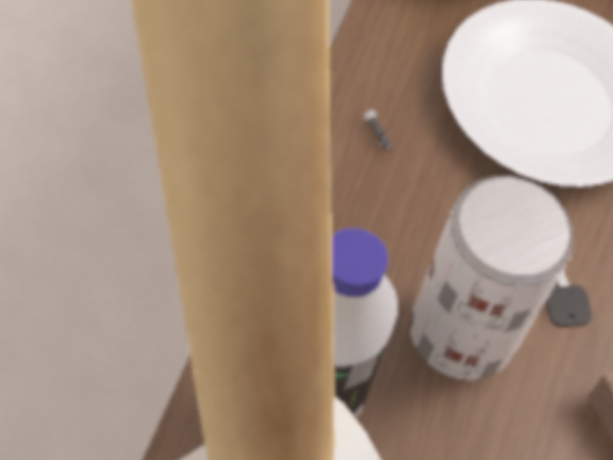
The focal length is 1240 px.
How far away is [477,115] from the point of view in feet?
2.656

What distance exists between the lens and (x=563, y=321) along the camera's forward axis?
2.445 ft

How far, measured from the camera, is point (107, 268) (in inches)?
60.85

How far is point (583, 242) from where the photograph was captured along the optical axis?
0.781m

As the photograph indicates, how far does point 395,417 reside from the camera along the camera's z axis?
0.704 metres

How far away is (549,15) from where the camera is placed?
86.0cm
